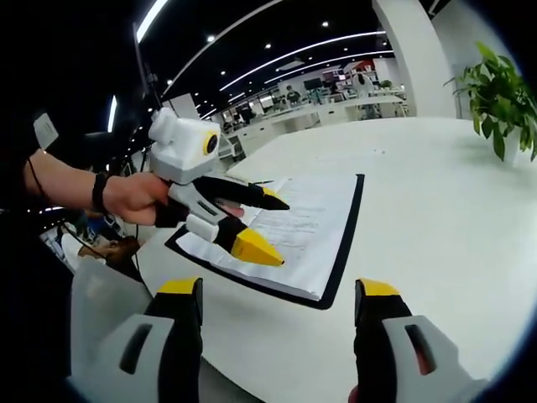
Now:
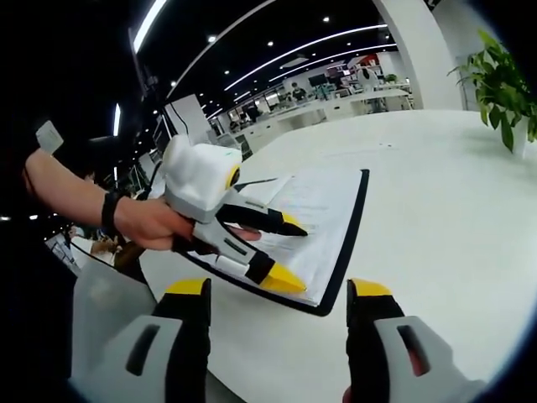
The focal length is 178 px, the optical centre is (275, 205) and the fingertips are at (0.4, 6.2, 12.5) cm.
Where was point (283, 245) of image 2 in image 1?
[284, 243]
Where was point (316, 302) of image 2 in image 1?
[318, 297]
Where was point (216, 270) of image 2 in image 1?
[207, 262]
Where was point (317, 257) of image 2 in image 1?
[316, 254]
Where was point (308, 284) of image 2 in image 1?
[309, 279]
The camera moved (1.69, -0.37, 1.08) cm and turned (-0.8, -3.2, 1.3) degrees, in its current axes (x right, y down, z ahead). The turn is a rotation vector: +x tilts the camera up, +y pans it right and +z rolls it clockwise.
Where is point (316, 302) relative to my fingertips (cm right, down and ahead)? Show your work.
Same point in image 1: (318, 297)
Lens distortion: significant, but it mostly cancels in the depth
With the camera's turn undone = (318, 297) rotated by (0.8, 3.2, -1.3) degrees = (330, 294)
Shift in x = 330 - 316 = 14 px
Pixels from centre = 330 - 275 = 55 px
Depth = (focal length · move right - pixels from centre · move ahead) / shift = (178 · 1.69 - 55 · 1.08) / 14 = (300.82 - 59.4) / 14 = 241.42 / 14 = 17.2 cm
Right of the camera ≈ 4.6 cm
Down from the camera ≈ 10.7 cm
Offset = (right, down, depth) - fingertips = (4.6, 10.7, 17.2) - (0.4, 6.2, 12.5) = (4.2, 4.5, 4.7) cm
Between the fingers? no
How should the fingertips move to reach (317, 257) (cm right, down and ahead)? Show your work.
Same point in image 1: (316, 254)
Lens distortion: small
With the camera's turn undone = (316, 254) rotated by (0.8, 3.2, -1.3) degrees = (328, 251)
Shift in x = 328 - 317 = 11 px
Pixels from centre = 328 - 275 = 53 px
Depth = (focal length · move right - pixels from centre · move ahead) / shift = (178 · 1.69 - 53 · 1.08) / 11 = (300.82 - 57.24) / 11 = 243.58 / 11 = 22.1 cm
Right of the camera ≈ 5.5 cm
Down from the camera ≈ 6.9 cm
Offset = (right, down, depth) - fingertips = (5.5, 6.9, 22.1) - (0.4, 6.2, 12.5) = (5.1, 0.7, 9.6) cm
Between the fingers? no
